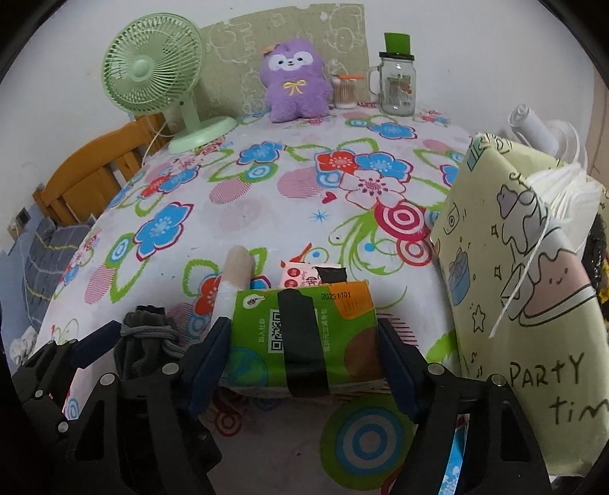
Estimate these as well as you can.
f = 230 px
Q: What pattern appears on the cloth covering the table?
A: The cloth has a colourful pattern of flowers, leaves and circles on a white background.
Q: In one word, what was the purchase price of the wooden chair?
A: Unknown
Q: Camera-wise, the spot at <305, 63> or the small pink packet at <301, 276>, which is closer? Reply in plain English.
A: The small pink packet at <301, 276>, by the look of it.
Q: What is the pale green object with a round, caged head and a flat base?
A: An electric fan
Q: Estimate the real-world distance between the spot at <390, 304> and the small pink packet at <301, 276>. Reply in plain English.
A: The distance is about 6.2cm.
